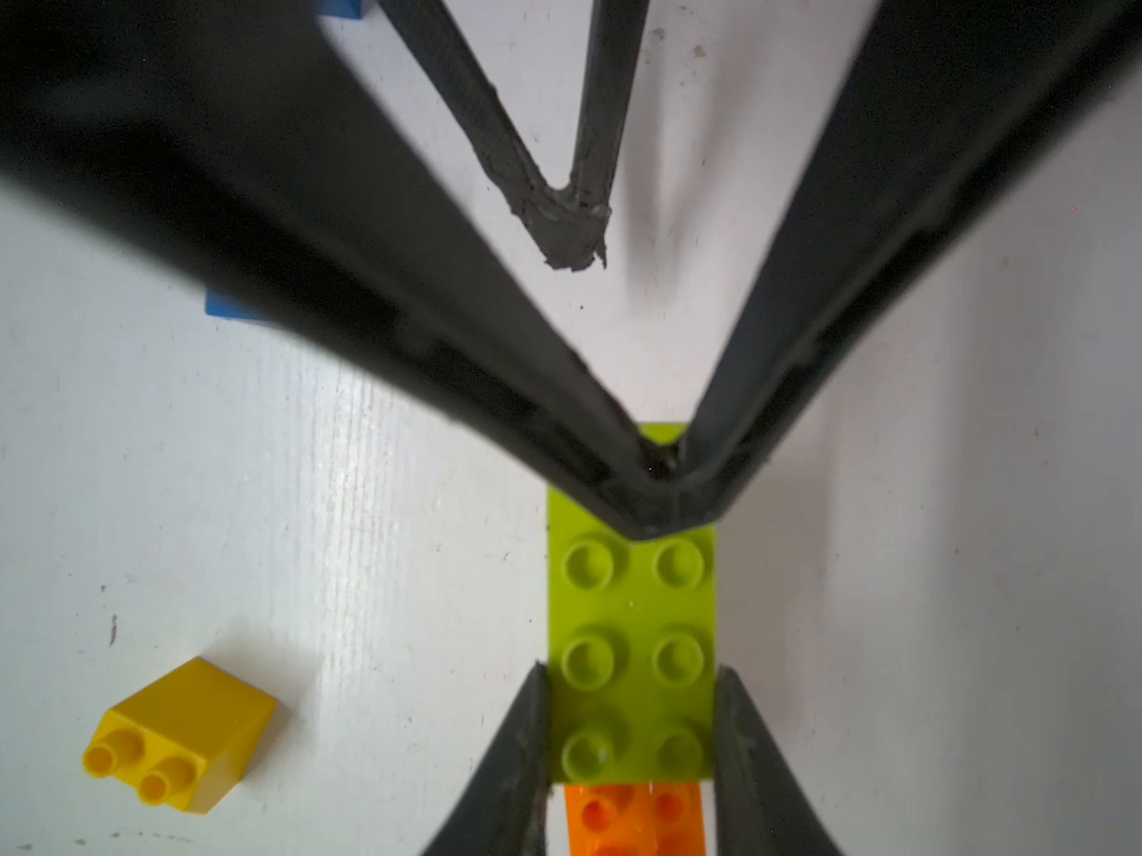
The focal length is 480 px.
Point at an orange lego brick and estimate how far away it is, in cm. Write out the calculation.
Position in the image: (624, 818)
Edges: (568, 819), (702, 819)
Size in pixels = 702 - 568 = 134 px
Physical size ≈ 2.6 cm
Depth = focal length * physical size / size in pixels = 480 * 2.6 / 134 = 9.3 cm
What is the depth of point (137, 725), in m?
0.138
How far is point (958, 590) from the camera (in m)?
0.173
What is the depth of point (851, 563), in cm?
17.1
